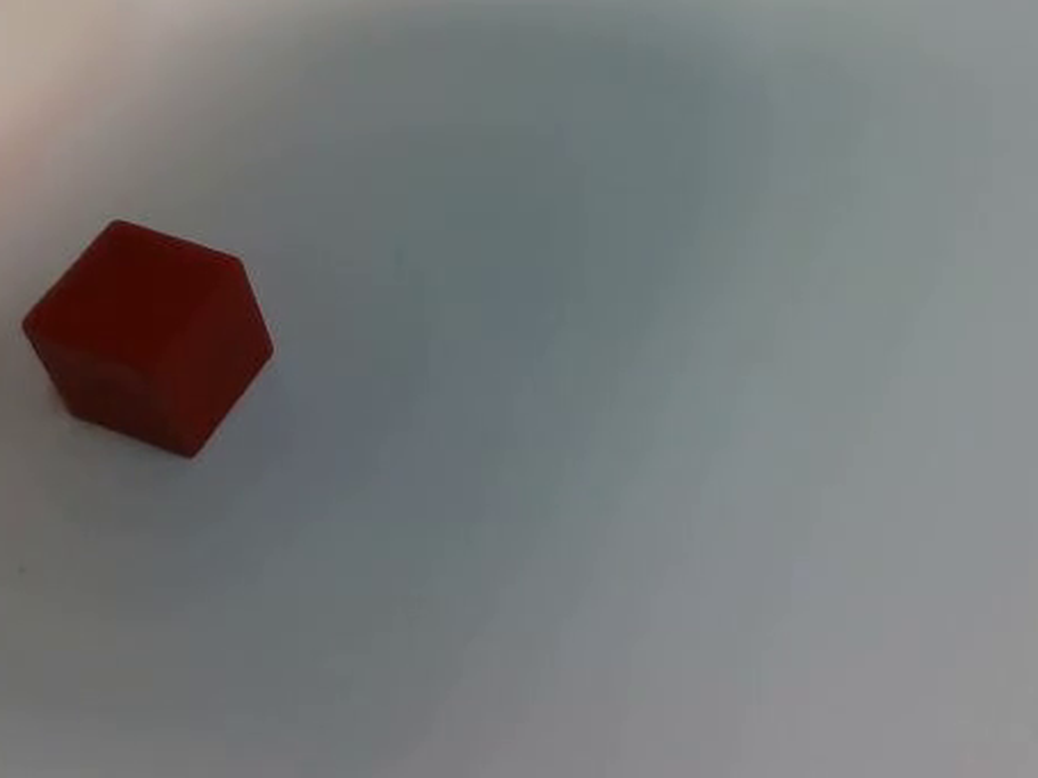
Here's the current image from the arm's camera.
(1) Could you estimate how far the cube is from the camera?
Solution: 43.0cm
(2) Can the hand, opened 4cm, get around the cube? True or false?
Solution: false
